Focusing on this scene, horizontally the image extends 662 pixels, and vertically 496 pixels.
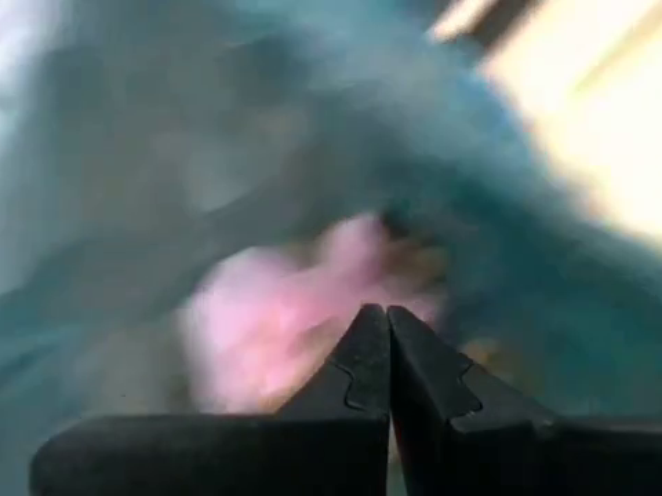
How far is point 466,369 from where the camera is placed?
0.232ft

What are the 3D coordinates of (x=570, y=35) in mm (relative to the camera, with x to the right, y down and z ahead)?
(151, -134, 274)

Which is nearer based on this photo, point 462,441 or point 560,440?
point 560,440

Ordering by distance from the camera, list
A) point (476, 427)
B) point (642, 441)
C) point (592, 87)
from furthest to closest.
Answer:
point (592, 87) > point (476, 427) > point (642, 441)

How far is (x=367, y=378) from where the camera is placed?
0.069 metres

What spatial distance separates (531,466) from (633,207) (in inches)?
10.73

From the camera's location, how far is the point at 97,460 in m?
0.035

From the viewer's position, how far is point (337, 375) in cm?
7.0

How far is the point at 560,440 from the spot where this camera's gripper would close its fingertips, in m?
0.074

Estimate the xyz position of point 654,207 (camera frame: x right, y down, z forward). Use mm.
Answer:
(189, -24, 251)

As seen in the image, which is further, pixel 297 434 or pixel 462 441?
pixel 462 441

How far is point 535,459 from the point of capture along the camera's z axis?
0.039 m

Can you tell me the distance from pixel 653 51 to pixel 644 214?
0.316 feet

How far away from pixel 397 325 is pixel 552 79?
257 millimetres

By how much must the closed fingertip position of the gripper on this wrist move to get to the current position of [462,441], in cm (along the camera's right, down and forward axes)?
(0.2, 0.4, -5.3)

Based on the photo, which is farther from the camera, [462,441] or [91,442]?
[462,441]

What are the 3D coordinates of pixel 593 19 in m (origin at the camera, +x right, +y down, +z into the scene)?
(0.163, -0.141, 0.269)

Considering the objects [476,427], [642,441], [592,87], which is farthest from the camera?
[592,87]

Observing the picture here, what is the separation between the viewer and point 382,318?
0.096 m

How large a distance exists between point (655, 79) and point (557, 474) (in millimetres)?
301

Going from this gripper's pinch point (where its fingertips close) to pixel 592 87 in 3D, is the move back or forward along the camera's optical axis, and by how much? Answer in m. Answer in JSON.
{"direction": "forward", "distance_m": 0.159}

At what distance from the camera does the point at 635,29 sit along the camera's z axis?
0.259 m

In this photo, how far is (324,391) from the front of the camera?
65mm

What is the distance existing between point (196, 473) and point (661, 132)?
12.13 inches

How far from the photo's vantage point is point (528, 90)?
0.283 meters

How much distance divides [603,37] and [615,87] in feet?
0.107
